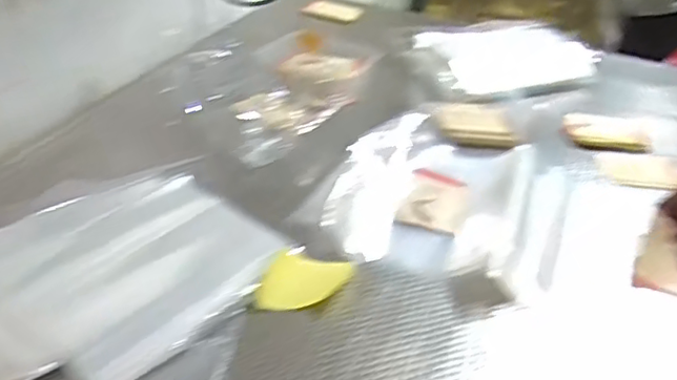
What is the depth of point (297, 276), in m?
0.775
